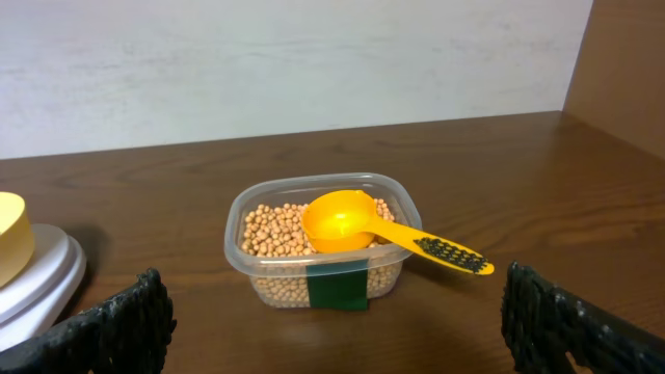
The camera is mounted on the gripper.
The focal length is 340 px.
closer to camera: the surface at [27, 34] or the surface at [566, 242]? Answer in a sentence.
When the surface at [27, 34] and the surface at [566, 242] are compared by distance to the camera, the closer is the surface at [566, 242].
whats closer to the camera the surface at [435, 128] or the surface at [521, 356]
Answer in a sentence.
Out of the surface at [435, 128] and the surface at [521, 356], closest to the camera is the surface at [521, 356].
how far away is the surface at [521, 356] from the surface at [91, 112]
Answer in a sentence.
Between the surface at [91, 112] and the surface at [521, 356], the distance is 26.0 inches.
I'm trying to tell which is farther from the camera, the surface at [541, 332] or the surface at [587, 109]. Answer in a sentence.
As for the surface at [541, 332] and the surface at [587, 109], the farther away is the surface at [587, 109].
